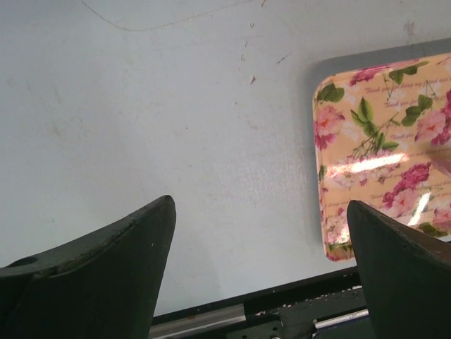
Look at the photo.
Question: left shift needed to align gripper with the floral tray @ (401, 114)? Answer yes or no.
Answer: no

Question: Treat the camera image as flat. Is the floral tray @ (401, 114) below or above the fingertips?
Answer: above

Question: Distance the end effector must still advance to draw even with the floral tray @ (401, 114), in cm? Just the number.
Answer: 15.4

